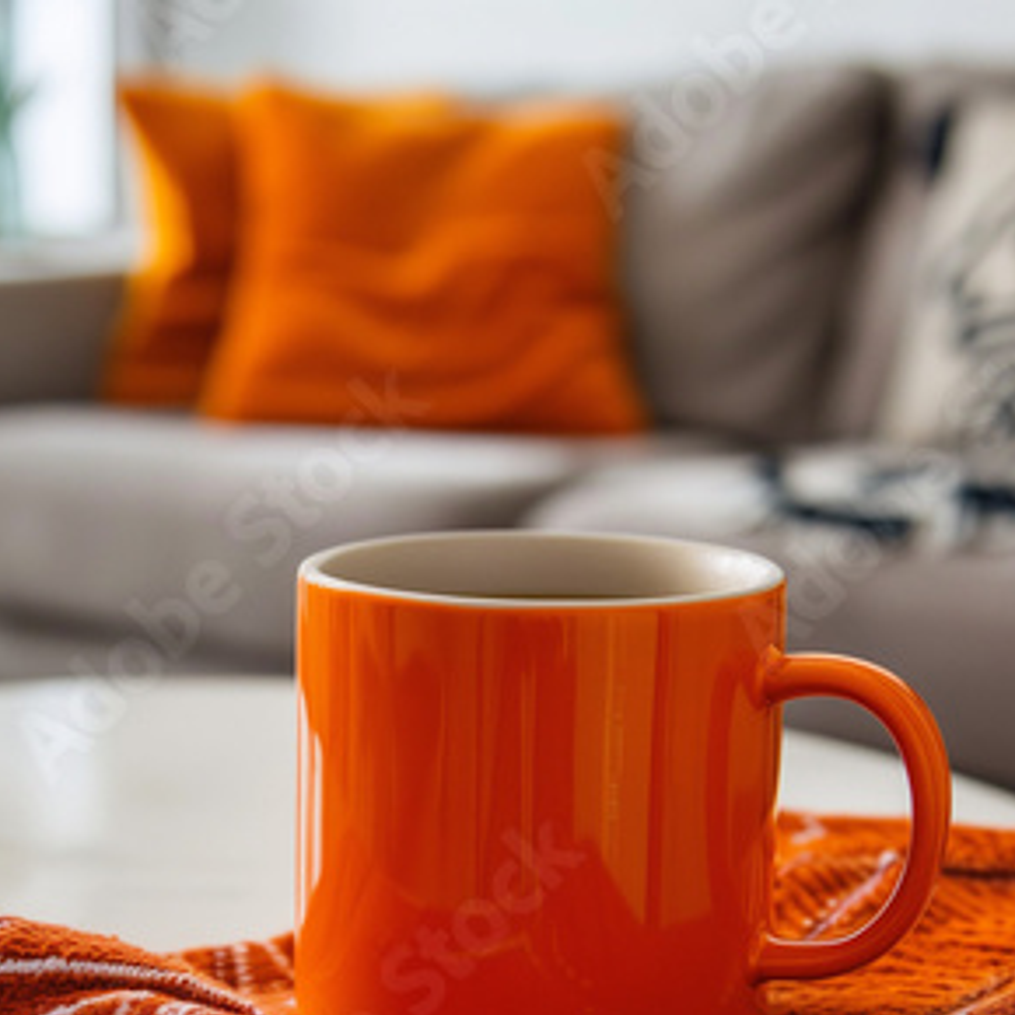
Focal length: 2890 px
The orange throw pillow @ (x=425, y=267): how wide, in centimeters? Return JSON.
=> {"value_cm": 38.1}
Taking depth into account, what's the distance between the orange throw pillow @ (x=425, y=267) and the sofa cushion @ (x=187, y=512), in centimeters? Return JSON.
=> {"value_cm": 43.1}
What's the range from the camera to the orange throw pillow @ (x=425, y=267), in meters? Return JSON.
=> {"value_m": 2.904}
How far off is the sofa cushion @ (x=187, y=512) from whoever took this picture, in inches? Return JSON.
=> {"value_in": 104.3}
